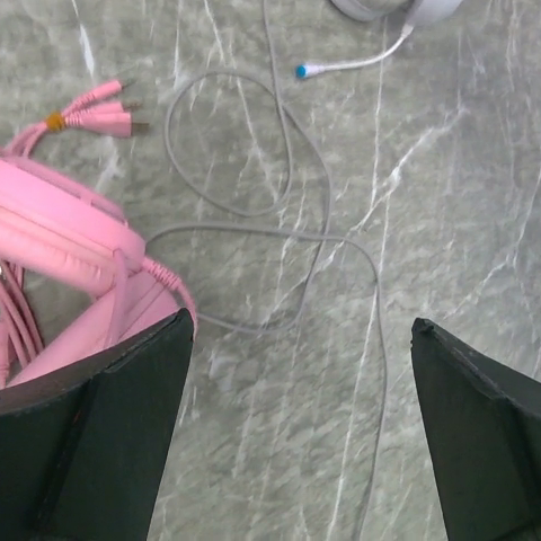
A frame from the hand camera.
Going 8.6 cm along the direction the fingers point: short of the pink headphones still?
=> no
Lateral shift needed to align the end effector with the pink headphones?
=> For the pink headphones: 12.0 cm to the left.
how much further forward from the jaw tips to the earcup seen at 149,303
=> 5.0 cm from the fingertips.
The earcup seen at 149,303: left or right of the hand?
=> Hmm, left.
